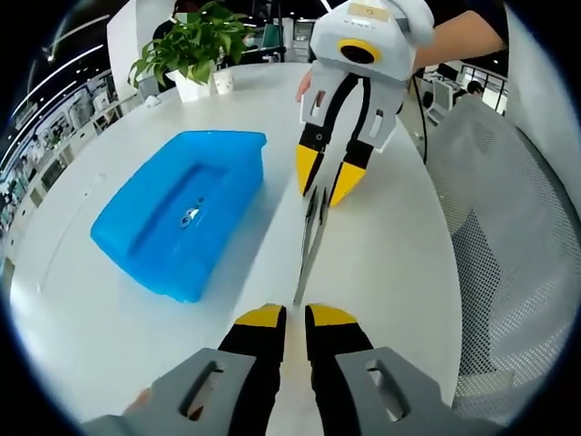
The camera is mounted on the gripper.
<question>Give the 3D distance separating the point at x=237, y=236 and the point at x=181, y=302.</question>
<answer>7.7 cm</answer>
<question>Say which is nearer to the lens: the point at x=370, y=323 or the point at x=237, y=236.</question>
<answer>The point at x=370, y=323</answer>
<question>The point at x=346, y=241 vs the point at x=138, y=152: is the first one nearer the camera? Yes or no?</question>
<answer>Yes</answer>
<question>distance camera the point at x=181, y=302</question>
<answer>12.3 cm</answer>
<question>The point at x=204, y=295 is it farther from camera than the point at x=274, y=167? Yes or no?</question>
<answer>No</answer>
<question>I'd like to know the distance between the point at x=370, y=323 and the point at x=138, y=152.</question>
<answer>45.7 cm</answer>
